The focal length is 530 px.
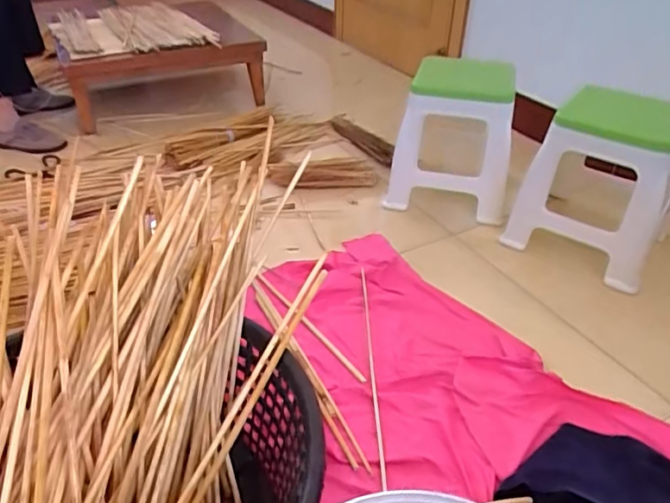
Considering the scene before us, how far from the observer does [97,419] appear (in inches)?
24.64

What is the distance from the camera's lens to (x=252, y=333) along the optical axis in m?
0.75

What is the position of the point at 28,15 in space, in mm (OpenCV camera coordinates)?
(-1172, -898, 1988)

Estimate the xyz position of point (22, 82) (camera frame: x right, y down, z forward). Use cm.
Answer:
(-97.5, -52.7, 162.6)

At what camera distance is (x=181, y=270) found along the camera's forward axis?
2.493ft

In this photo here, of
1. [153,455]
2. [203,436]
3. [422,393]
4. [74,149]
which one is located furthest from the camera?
[74,149]

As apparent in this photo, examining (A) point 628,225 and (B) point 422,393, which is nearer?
(B) point 422,393

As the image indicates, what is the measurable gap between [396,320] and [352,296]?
0.342ft

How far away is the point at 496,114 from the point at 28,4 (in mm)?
1842

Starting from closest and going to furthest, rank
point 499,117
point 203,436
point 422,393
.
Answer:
1. point 203,436
2. point 422,393
3. point 499,117

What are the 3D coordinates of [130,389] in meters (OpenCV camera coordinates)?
(-0.250, 0.169, 0.641)

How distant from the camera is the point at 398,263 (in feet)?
3.93

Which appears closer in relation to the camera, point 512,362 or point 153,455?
point 153,455

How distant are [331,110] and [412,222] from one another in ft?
3.05

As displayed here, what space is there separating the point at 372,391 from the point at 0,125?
1.54 metres

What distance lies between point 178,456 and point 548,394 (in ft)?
1.98

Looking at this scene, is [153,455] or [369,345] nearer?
[153,455]

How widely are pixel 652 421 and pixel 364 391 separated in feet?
1.56

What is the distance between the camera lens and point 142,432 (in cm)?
61.7

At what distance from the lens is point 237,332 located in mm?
754

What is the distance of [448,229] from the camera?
4.538 ft

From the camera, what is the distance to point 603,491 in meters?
0.76

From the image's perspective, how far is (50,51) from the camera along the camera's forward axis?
206.3cm
